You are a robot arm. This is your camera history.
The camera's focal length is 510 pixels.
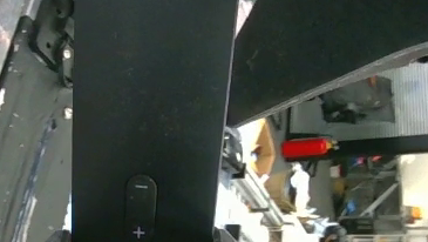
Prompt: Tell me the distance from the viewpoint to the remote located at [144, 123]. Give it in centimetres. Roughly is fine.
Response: 12 centimeters

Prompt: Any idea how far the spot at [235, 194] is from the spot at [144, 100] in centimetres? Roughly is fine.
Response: 77 centimeters

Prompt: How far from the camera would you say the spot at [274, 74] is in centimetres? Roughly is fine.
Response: 18 centimeters

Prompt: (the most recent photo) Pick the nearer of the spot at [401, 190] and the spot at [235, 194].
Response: the spot at [235, 194]

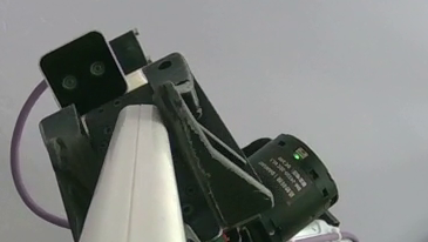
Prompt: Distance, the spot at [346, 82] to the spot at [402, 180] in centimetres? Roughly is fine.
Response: 19 centimeters

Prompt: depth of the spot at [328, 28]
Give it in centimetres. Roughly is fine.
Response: 86 centimeters

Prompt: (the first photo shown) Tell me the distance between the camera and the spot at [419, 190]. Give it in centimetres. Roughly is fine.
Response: 439 centimeters

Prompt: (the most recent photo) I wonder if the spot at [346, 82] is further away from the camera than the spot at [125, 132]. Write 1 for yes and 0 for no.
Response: 1

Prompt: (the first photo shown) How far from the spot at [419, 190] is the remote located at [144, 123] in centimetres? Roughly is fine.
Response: 462 centimeters

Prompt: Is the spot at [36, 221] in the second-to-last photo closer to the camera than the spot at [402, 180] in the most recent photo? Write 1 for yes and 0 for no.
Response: 1

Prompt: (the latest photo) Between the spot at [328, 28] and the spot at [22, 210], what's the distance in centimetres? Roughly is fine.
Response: 58 centimeters

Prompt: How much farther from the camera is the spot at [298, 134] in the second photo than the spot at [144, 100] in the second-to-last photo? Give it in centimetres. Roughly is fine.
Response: 74 centimeters

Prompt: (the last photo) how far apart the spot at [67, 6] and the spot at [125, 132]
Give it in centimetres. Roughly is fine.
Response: 73 centimeters

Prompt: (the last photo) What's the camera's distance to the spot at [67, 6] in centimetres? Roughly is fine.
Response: 81 centimeters

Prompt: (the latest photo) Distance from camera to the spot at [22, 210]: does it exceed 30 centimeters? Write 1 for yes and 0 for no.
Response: 1

